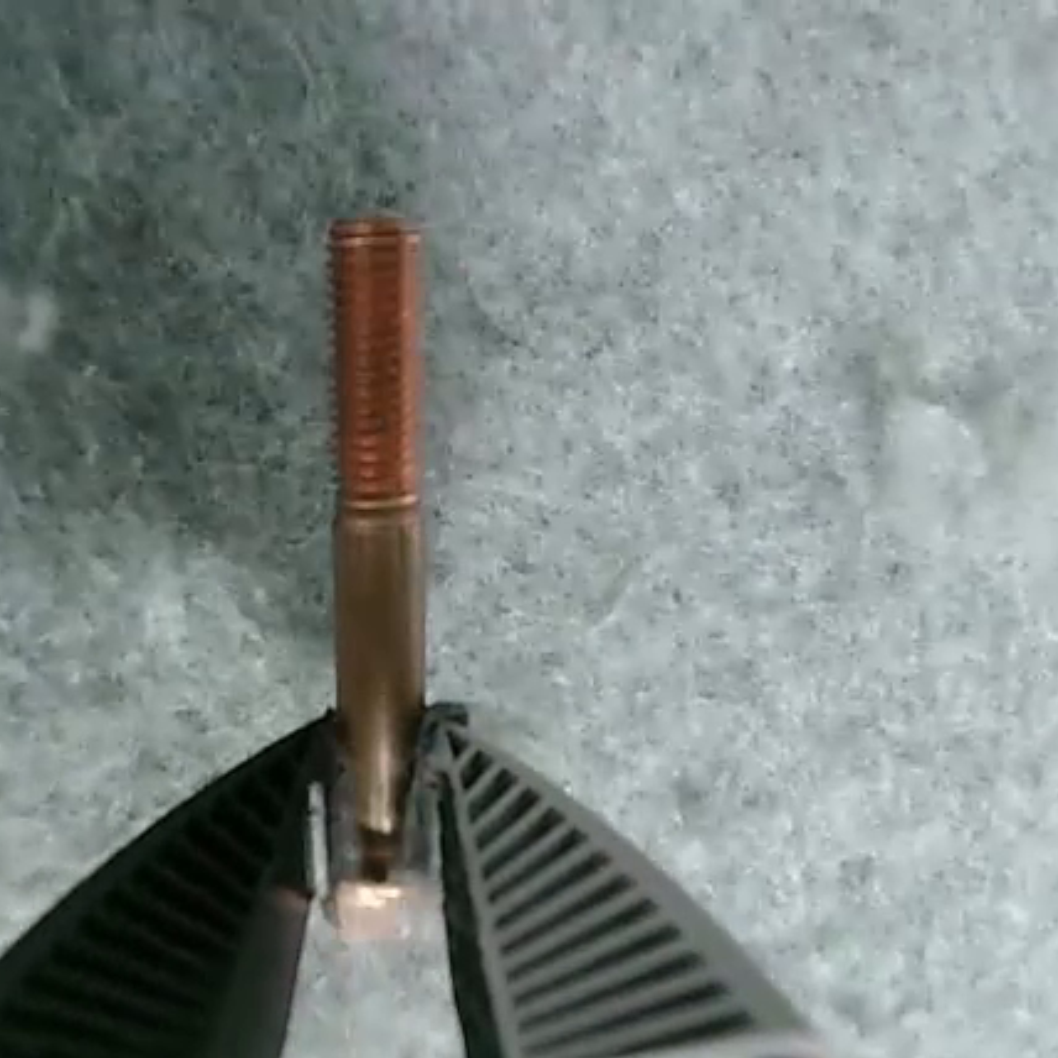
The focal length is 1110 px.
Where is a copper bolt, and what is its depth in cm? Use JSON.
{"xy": [376, 285], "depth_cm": 11.5}
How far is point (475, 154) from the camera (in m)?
0.148
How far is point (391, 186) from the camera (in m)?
0.144
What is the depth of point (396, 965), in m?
0.153
